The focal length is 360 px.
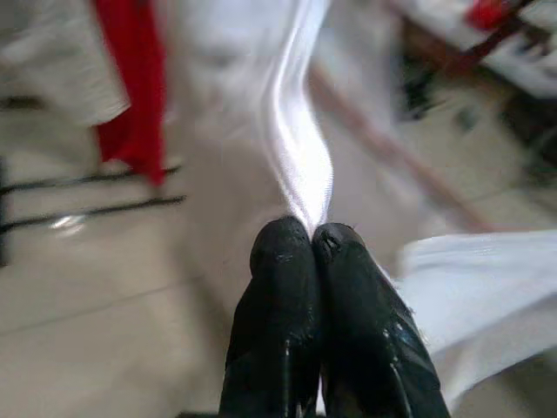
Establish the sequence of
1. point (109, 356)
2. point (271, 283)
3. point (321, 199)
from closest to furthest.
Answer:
point (271, 283) < point (321, 199) < point (109, 356)

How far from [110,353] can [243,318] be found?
0.879m

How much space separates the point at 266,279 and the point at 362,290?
0.017 meters

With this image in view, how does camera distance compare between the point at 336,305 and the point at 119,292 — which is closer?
the point at 336,305

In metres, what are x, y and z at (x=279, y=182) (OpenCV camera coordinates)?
(0.000, -0.008, 0.103)

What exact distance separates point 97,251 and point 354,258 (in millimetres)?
964

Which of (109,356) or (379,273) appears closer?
(379,273)

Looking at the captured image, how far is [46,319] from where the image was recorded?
31.46 inches

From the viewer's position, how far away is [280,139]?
109 millimetres

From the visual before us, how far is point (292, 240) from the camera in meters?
0.076

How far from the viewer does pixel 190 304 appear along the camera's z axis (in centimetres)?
87.6

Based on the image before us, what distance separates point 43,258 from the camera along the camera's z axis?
0.858 m

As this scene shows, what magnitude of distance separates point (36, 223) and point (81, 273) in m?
0.189

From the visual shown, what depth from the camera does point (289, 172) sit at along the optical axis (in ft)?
0.331

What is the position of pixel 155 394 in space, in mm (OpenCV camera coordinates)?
(-279, 409, 785)

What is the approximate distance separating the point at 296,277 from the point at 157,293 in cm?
88.5

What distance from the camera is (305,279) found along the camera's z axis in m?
0.065

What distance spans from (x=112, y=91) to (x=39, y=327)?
21.57 inches

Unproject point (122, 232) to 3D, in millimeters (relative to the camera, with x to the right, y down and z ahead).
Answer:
(-428, 63, 954)

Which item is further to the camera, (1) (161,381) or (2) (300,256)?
(1) (161,381)

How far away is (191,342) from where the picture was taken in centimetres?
83.3

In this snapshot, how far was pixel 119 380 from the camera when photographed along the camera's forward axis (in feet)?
2.569

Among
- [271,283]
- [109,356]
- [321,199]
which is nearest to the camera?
[271,283]
